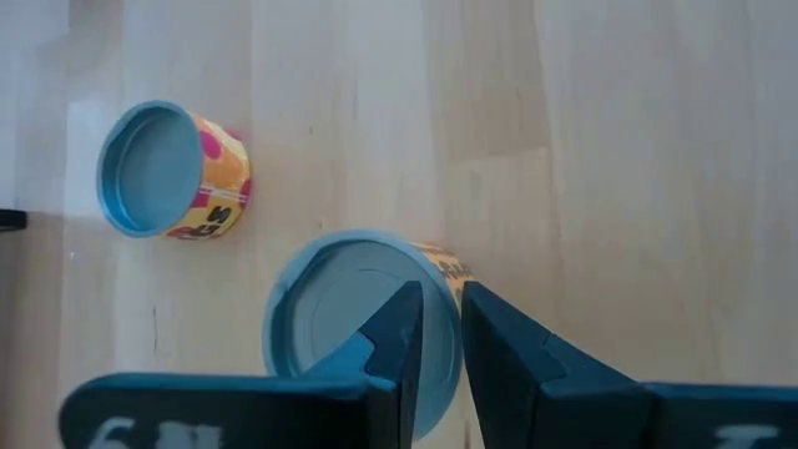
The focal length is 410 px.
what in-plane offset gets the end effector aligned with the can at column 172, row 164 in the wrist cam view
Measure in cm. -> left 11.6cm / up 2.0cm
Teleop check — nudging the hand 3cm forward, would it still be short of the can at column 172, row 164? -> yep
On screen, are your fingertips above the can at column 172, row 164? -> nope
